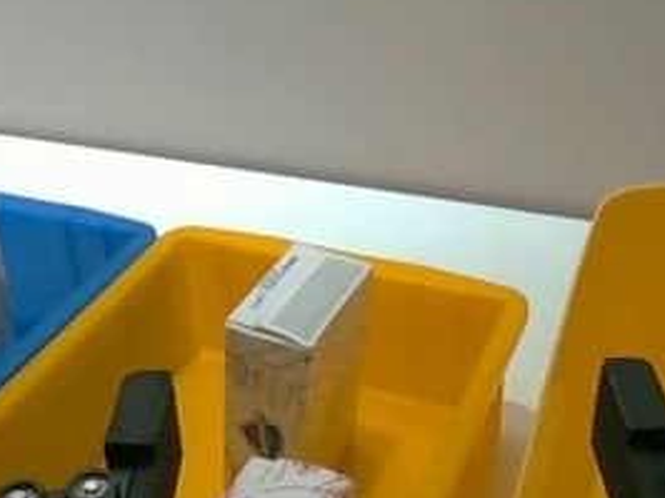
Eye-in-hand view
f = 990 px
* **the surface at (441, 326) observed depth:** 45.0 centimeters.
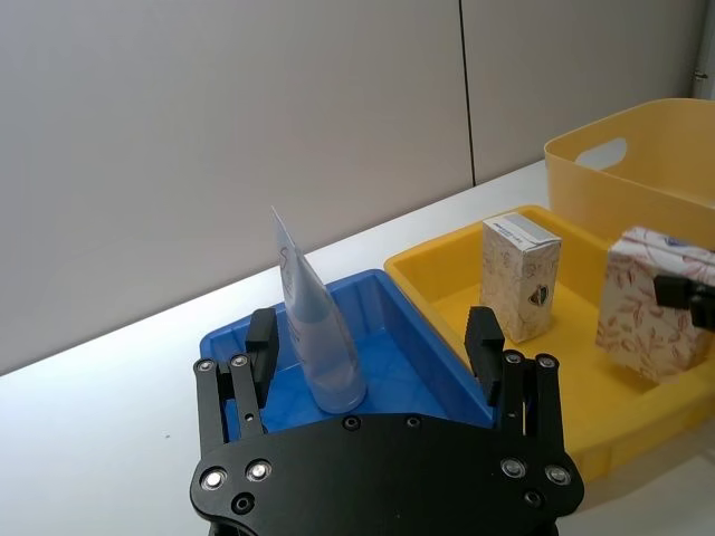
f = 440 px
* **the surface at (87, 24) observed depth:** 38.5 centimeters.
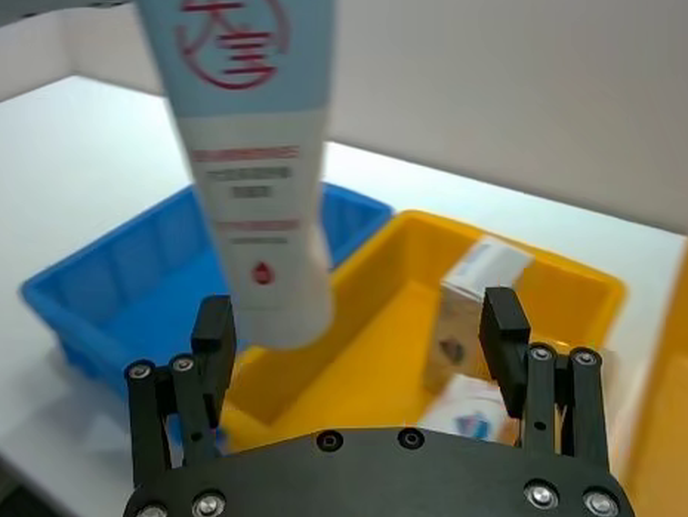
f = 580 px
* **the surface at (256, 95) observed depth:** 19.6 centimeters.
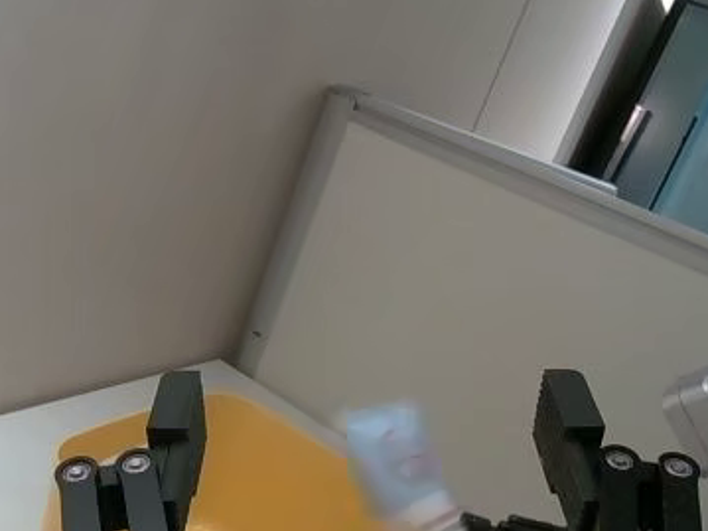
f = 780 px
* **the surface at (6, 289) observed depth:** 62.5 centimeters.
